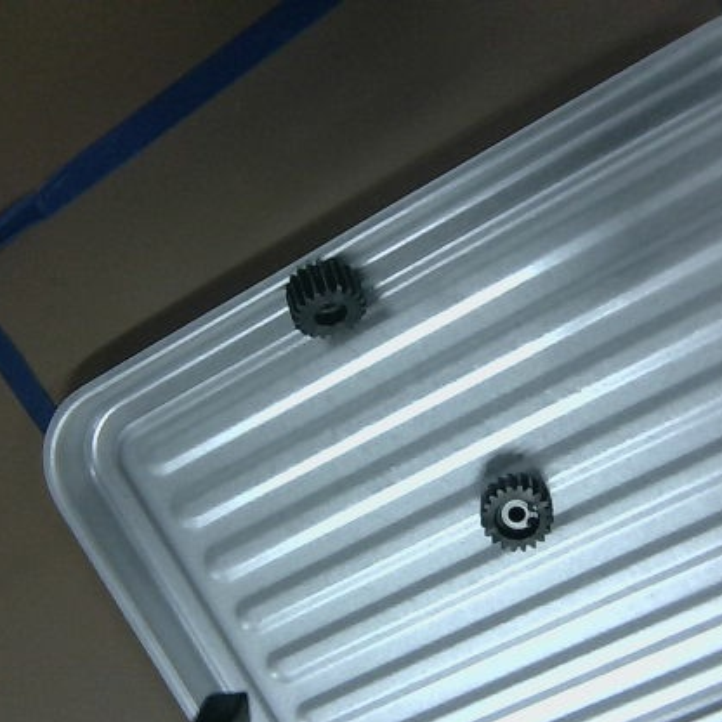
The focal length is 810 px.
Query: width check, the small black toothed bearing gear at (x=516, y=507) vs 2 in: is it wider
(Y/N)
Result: N
